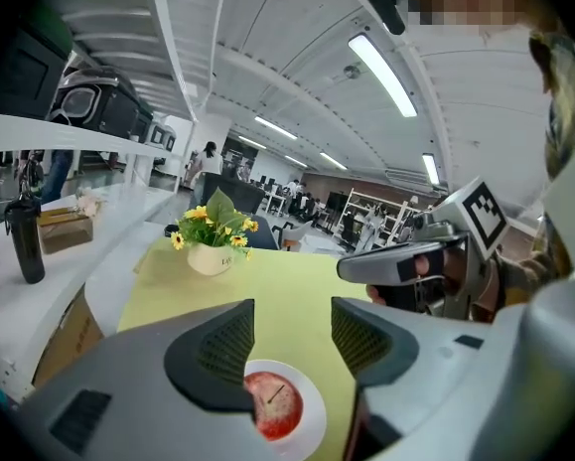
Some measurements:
Measured from the camera, is the surface at (213, 238) farther than the surface at (384, 109)? Answer in JSON. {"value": false}
What's the z-distance of the surface at (331, 118) from the camera in metres? Roughly is fine. Answer in JSON. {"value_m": 2.5}
Along the camera's depth axis, how much farther is the surface at (324, 128) than the surface at (419, 229) in metres? Roughly is fine. Answer in JSON. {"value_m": 3.1}
